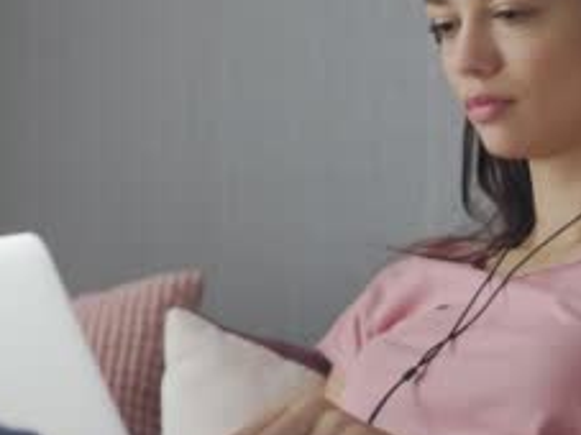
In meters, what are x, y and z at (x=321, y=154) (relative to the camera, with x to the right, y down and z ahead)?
(0.03, -0.07, 2.32)

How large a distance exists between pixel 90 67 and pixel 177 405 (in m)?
0.85

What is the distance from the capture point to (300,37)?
7.75 ft

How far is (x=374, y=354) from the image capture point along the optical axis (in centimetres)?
175

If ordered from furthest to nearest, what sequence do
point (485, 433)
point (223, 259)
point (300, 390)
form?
point (223, 259)
point (300, 390)
point (485, 433)

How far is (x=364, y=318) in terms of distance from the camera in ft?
6.12

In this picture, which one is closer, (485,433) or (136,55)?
(485,433)

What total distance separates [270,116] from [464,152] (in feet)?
1.63

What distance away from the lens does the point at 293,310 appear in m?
2.32

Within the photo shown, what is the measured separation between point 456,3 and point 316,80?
2.04 ft

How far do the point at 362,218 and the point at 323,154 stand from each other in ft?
0.32

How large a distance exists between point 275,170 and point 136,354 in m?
0.42

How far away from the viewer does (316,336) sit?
7.51 feet

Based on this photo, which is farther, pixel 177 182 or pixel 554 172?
pixel 177 182

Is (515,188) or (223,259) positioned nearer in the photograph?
(515,188)

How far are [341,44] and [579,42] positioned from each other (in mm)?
649

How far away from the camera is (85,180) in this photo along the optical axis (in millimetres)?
2661

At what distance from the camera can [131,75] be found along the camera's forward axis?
102 inches

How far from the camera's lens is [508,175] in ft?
6.24

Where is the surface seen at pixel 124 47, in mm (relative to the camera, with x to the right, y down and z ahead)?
(-196, -200, 2614)

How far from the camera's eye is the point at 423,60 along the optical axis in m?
2.21

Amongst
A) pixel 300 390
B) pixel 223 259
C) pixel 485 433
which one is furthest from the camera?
pixel 223 259

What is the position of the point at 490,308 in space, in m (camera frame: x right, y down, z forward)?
(0.15, 0.07, 1.69)
